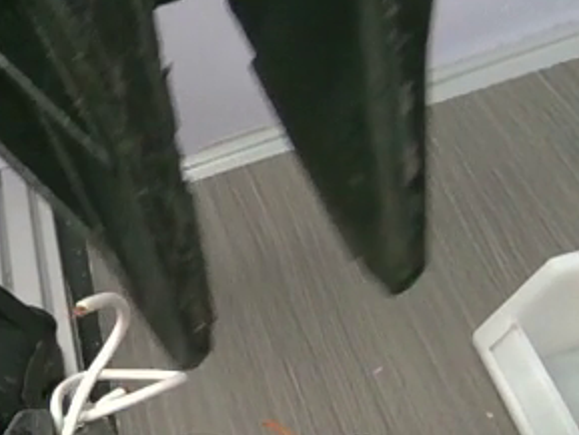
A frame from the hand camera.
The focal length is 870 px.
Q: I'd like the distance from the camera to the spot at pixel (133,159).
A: about 0.13m
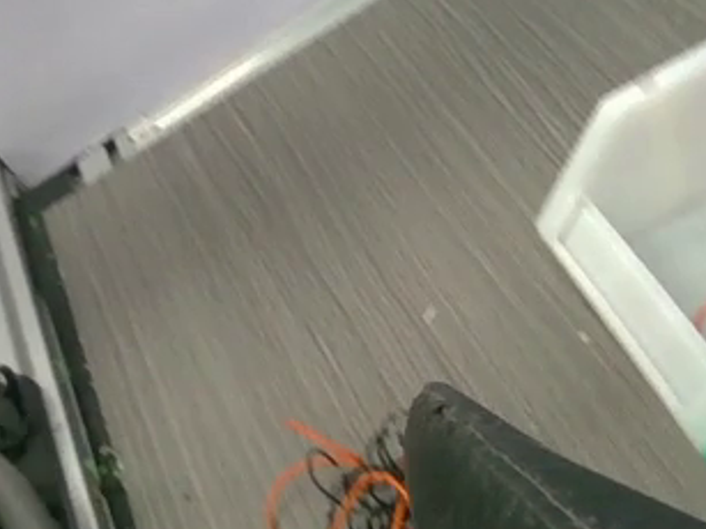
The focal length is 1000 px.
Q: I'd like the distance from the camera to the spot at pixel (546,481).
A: about 0.10m
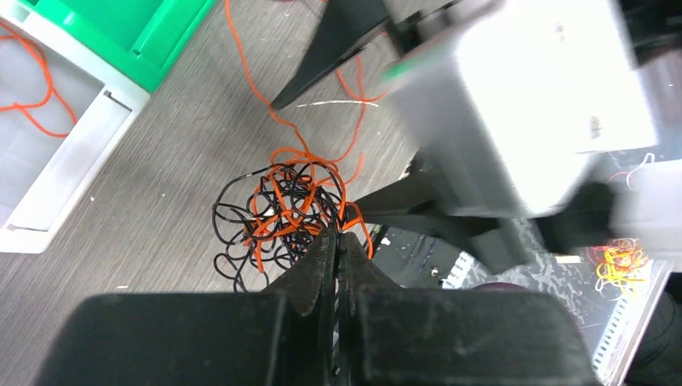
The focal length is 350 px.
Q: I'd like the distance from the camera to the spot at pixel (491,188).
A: about 0.07m
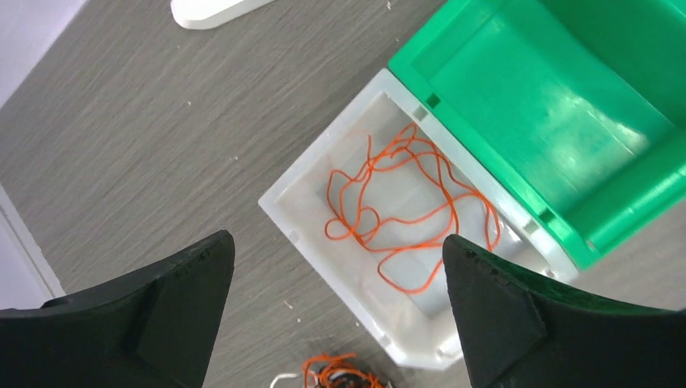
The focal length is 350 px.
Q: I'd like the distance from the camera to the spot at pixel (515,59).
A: about 0.25m
